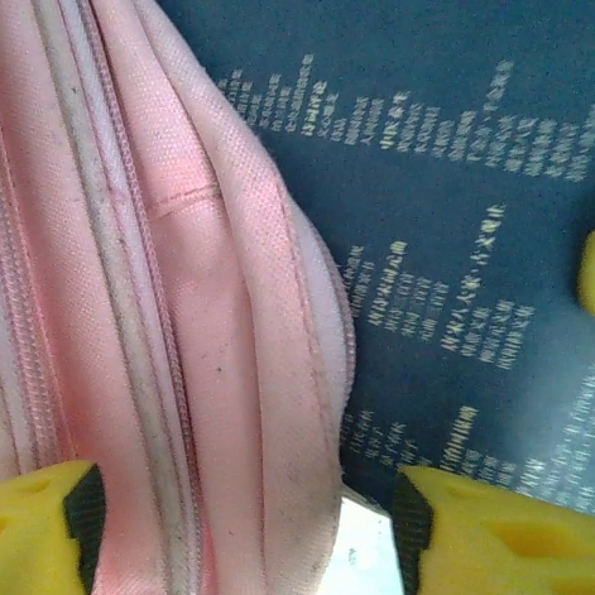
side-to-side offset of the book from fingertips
36mm right
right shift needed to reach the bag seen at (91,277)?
no
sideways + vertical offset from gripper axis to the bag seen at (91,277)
31mm left, 34mm up
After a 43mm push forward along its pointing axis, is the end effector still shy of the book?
no
